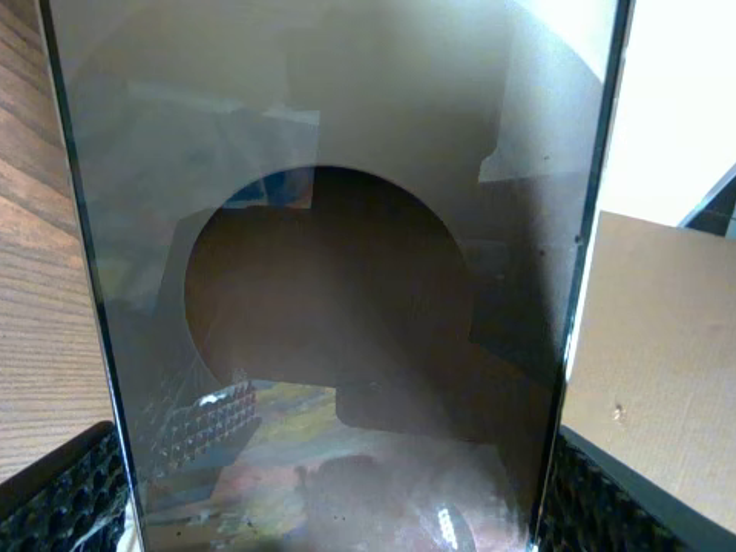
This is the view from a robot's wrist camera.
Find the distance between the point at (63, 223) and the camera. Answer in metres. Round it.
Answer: Looking through the camera, the point at (63, 223) is about 0.24 m away.
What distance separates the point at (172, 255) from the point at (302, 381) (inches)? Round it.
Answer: Measured point to point, the point at (172, 255) and the point at (302, 381) are 1 in apart.
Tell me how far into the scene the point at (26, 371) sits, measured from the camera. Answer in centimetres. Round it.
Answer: The point at (26, 371) has a depth from the camera of 25 cm.
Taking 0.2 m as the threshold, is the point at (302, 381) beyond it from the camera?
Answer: No.
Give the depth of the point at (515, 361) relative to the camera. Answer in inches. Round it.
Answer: The distance between the lens and the point at (515, 361) is 3 in.
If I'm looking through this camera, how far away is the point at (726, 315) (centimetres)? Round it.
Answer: In camera coordinates, the point at (726, 315) has a depth of 74 cm.
